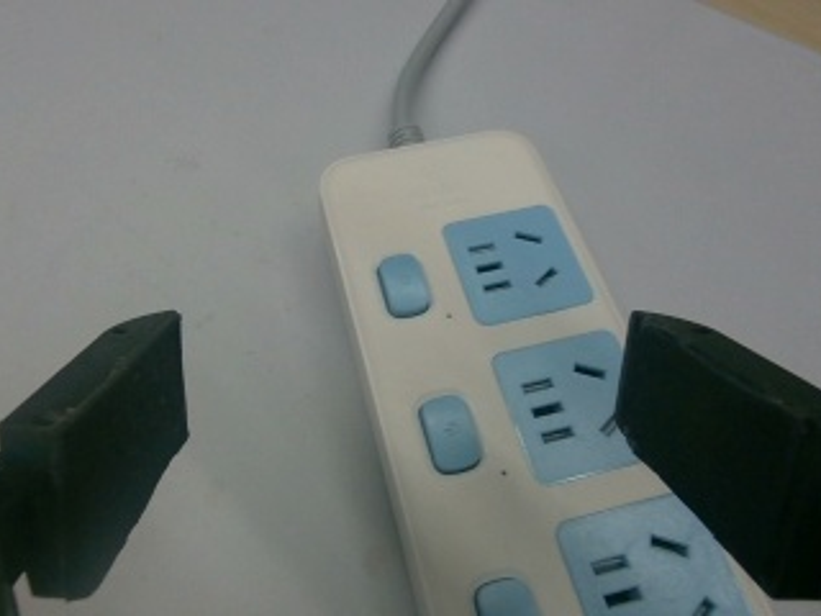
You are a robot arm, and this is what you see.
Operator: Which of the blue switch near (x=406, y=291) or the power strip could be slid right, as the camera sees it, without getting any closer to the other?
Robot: the power strip
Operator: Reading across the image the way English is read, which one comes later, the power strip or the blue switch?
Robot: the power strip
